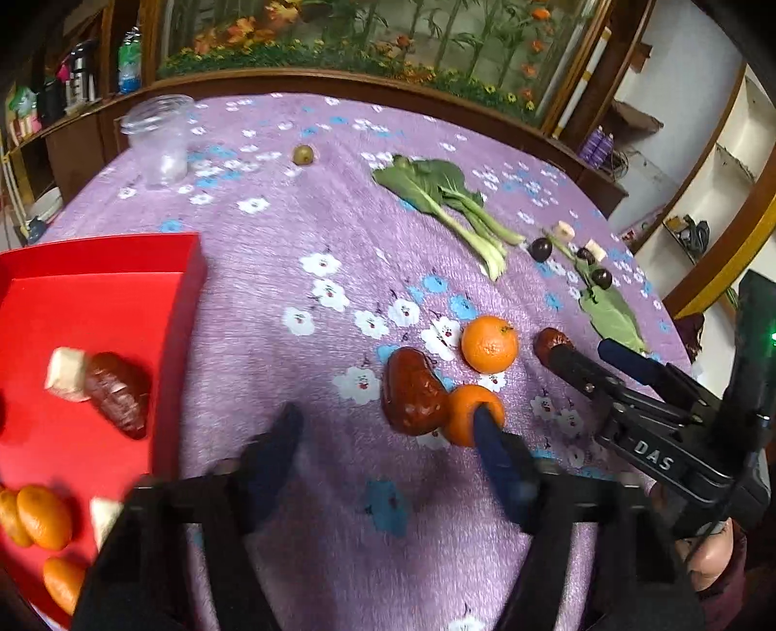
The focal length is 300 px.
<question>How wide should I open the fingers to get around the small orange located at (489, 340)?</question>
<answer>36 millimeters.</answer>
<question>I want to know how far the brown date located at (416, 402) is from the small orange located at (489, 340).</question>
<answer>62 millimeters.</answer>
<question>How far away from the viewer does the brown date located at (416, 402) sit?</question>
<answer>137 millimeters.</answer>
